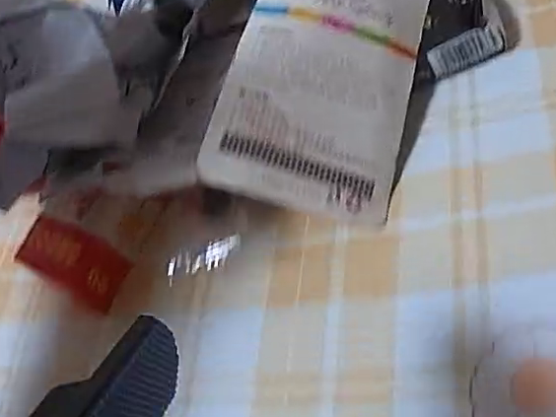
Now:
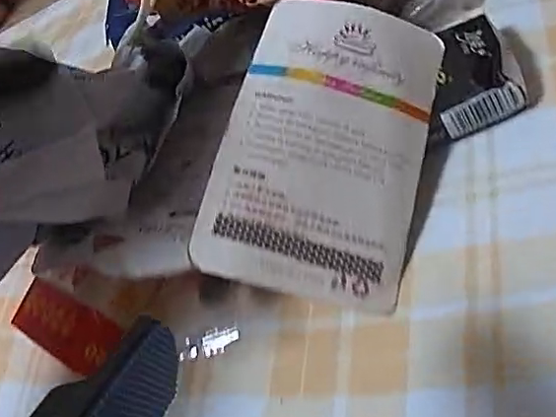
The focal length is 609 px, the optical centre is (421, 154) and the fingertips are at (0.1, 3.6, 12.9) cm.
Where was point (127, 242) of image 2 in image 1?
[136, 166]
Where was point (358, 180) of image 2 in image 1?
[352, 107]
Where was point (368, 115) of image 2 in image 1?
[362, 51]
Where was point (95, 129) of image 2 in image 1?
[110, 58]
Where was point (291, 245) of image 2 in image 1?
[290, 163]
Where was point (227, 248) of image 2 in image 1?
[231, 164]
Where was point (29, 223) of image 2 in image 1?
[42, 145]
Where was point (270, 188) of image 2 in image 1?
[273, 110]
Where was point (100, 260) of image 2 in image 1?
[109, 182]
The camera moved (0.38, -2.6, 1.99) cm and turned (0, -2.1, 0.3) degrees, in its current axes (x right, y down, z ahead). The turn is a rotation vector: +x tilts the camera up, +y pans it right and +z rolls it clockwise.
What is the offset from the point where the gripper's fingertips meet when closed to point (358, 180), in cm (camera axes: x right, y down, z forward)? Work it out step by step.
In image 1: (352, 107)
Lens distortion: small
With the camera's turn undone = (352, 107) rotated by (0, 2.1, -0.3) degrees = (374, 107)
Disparity in y = 107 - 180 = -73 px
Pixels from centre = 107 - 154 = -47 px
Depth = (focal length * move down - pixels from centre * move ahead) / disparity = (609 * (-2.6) - (-47) * 1.99) / (-73) = (-1583.4 - (-93.53)) / (-73) = -1489.87 / (-73) = 20.4 cm
Right of the camera = (x - centre x) * depth / focal length = (358 - 421) * 20.4 / 609 = -2.1 cm
Down from the camera = (y - centre y) * depth / focal length = (180 - 154) * 20.4 / 609 = 0.9 cm
From the fingertips = (right, down, depth) - fingertips = (-2.1, 0.9, 20.4) - (0.1, 3.6, 12.9) = (-2.2, -2.7, 7.5) cm
Between the fingers? no
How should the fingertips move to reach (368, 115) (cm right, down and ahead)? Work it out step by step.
In image 1: (362, 51)
Lens distortion: small
With the camera's turn undone = (362, 51) rotated by (0, 2.1, -0.3) degrees = (384, 52)
Disparity in y = 52 - 115 = -63 px
Pixels from centre = 52 - 154 = -102 px
Depth = (focal length * move down - pixels from centre * move ahead) / disparity = (609 * (-2.6) - (-102) * 1.99) / (-63) = (-1583.4 - (-202.98)) / (-63) = -1380.42 / (-63) = 21.9 cm
Right of the camera = (x - centre x) * depth / focal length = (368 - 421) * 21.9 / 609 = -1.9 cm
Down from the camera = (y - centre y) * depth / focal length = (115 - 154) * 21.9 / 609 = -1.4 cm
From the fingertips = (right, down, depth) - fingertips = (-1.9, -1.4, 21.9) - (0.1, 3.6, 12.9) = (-2.0, -5.0, 9.0) cm
Between the fingers? no
